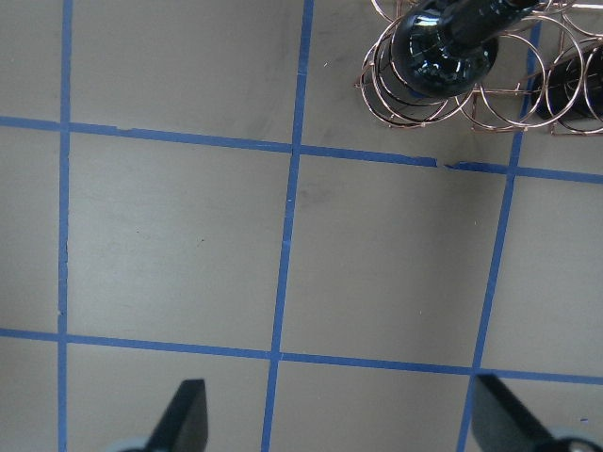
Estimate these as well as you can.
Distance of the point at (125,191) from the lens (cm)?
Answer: It's 47.2 centimetres away.
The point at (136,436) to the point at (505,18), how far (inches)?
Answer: Straight line: 22.2 inches.
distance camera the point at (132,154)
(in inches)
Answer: About 18.3 inches.
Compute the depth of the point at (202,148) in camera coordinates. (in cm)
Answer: Roughly 46.6 centimetres from the viewpoint.
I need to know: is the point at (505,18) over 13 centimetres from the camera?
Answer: Yep
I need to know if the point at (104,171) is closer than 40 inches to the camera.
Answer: Yep
